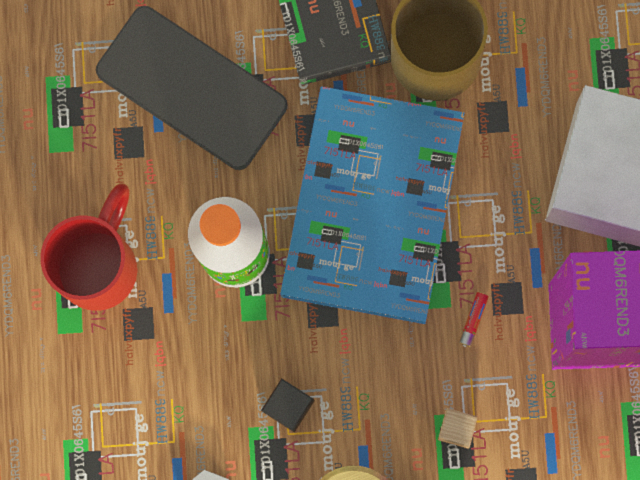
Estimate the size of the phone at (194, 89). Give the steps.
True size ≈ 15.3 cm
Opposite edges: (116, 37), (267, 138)
Size in the image = √((267 - 116)² + (138 - 37)²) = 182 px
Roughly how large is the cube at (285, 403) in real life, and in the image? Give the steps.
True size ≈ 3.2 cm
Opposite edges: (271, 394), (304, 416)
Size in the image = √((304 - 271)² + (416 - 394)²) = 40 px
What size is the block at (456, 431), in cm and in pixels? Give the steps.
True size ≈ 2.5 cm
Opposite edges: (453, 443), (462, 412)
Size in the image = √((462 - 453)² + (443 - 412)²) = 32 px
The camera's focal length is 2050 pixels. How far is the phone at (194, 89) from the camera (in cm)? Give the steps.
Depth = focal length · true size / size in the image = 2050 · 15.3 / 182 = 172.3 cm
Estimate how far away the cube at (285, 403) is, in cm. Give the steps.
Depth = focal length · true size / size in the image = 2050 · 3.2 / 40 = 164.0 cm
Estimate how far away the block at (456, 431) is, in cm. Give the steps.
Depth = focal length · true size / size in the image = 2050 · 2.5 / 32 = 160.2 cm
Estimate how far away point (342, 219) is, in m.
1.66
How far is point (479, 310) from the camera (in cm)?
166.0
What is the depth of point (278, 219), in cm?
168.6
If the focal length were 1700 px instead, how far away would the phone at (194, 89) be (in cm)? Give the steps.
Depth = focal length · true size / size in the image = 1700 · 15.3 / 182 = 142.9 cm
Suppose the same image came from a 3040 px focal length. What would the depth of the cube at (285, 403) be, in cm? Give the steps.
Depth = focal length · true size / size in the image = 3040 · 3.2 / 40 = 243.2 cm
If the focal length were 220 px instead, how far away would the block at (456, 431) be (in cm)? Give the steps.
Depth = focal length · true size / size in the image = 220 · 2.5 / 32 = 17.2 cm
